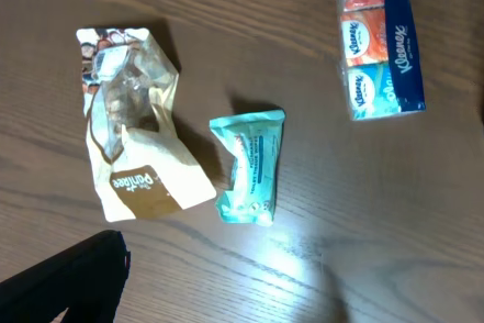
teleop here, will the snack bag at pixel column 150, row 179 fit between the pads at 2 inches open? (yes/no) no
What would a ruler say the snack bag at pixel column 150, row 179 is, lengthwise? ~8.9 inches
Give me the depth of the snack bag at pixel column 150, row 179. ~14.9 inches
